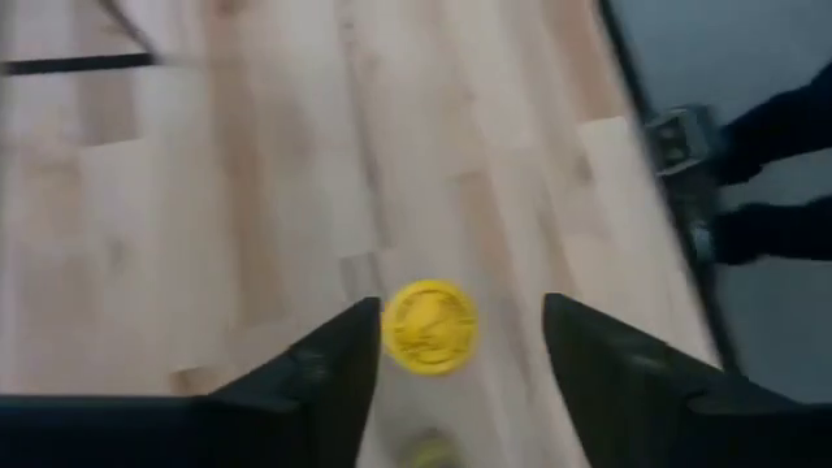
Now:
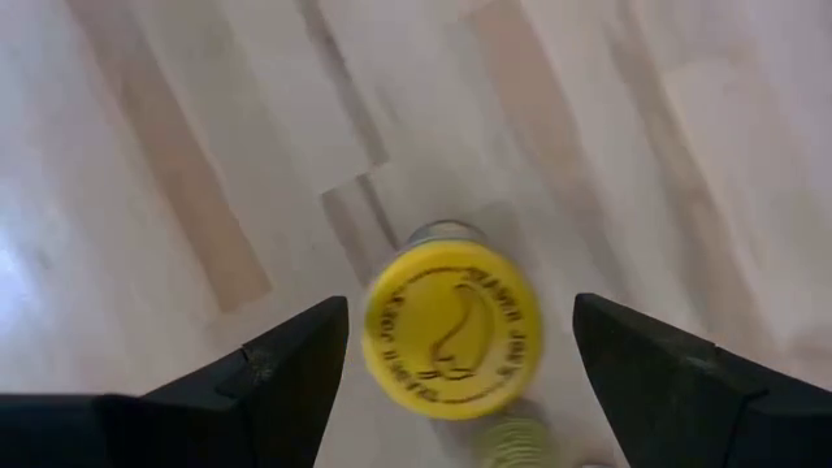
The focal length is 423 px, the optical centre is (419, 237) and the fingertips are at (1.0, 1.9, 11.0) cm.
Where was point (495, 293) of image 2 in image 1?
[458, 308]
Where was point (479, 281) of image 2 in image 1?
[451, 300]
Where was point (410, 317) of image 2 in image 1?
[413, 312]
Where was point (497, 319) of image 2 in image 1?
[456, 322]
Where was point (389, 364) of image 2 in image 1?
[396, 335]
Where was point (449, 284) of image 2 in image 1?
[436, 298]
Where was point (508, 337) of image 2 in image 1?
[462, 332]
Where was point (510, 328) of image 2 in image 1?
[464, 328]
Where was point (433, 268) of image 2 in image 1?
[430, 289]
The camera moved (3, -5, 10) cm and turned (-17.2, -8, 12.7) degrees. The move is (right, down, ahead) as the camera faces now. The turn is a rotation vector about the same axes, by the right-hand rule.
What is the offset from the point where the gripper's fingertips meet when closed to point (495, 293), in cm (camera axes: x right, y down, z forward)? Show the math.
Same point in image 1: (458, 308)
Lens distortion: small
With the camera's turn undone = (458, 308) rotated by (17.2, 8, -12.7) degrees = (519, 164)
Shift in y = 164 - 293 = -129 px
Pixels from centre = 164 - 237 = -73 px
Depth = (focal length * move down - pixels from centre * move ahead) / shift = (423 * (-5) - (-73) * 10) / (-129) = (-2115 - (-730)) / (-129) = -1385 / (-129) = 10.7 cm
Right of the camera = (x - centre x) * depth / focal length = (495 - 419) * 10.7 / 423 = 1.9 cm
Down from the camera = (y - centre y) * depth / focal length = (293 - 237) * 10.7 / 423 = 1.4 cm
From the fingertips = (right, down, depth) - fingertips = (1.9, 1.4, 10.7) - (1.0, 1.9, 11.0) = (0.9, -0.5, -0.3) cm
Is that point where the fingertips would close? yes
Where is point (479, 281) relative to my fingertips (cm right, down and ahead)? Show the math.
Same point in image 1: (451, 300)
Lens distortion: small
With the camera's turn undone = (451, 300) rotated by (17.2, 8, -12.7) degrees = (511, 157)
Shift in y = 157 - 281 = -124 px
Pixels from centre = 157 - 237 = -80 px
Depth = (focal length * move down - pixels from centre * move ahead) / shift = (423 * (-5) - (-80) * 10) / (-124) = (-2115 - (-800)) / (-124) = -1315 / (-124) = 10.6 cm
Right of the camera = (x - centre x) * depth / focal length = (479 - 419) * 10.6 / 423 = 1.5 cm
Down from the camera = (y - centre y) * depth / focal length = (281 - 237) * 10.6 / 423 = 1.1 cm
From the fingertips = (right, down, depth) - fingertips = (1.5, 1.1, 10.6) - (1.0, 1.9, 11.0) = (0.5, -0.8, -0.4) cm
Is that point where the fingertips would close? yes
